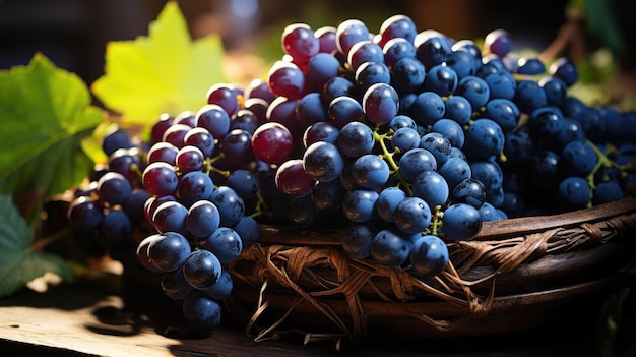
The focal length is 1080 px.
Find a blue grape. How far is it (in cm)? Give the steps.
Position in the image: (391, 247)
Edge pixels: (371, 251), (412, 242)
Size in pixels = sqrt((412 - 371)^2 + (251 - 242)^2) = 42 px
Real size: about 1.7 cm
Distance = focal length * real size / size in pixels = 1080 * 1.7 / 42 = 43.7 cm
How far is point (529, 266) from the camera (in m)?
0.45
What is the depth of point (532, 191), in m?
0.51
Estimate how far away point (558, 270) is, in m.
0.45
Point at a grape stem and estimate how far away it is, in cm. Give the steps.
Position in the image: (390, 158)
Edge pixels: (376, 125), (409, 195)
Size in pixels = sqrt((409 - 376)^2 + (195 - 125)^2) = 77 px
Real size: about 3.2 cm
Distance = focal length * real size / size in pixels = 1080 * 3.2 / 77 = 44.9 cm
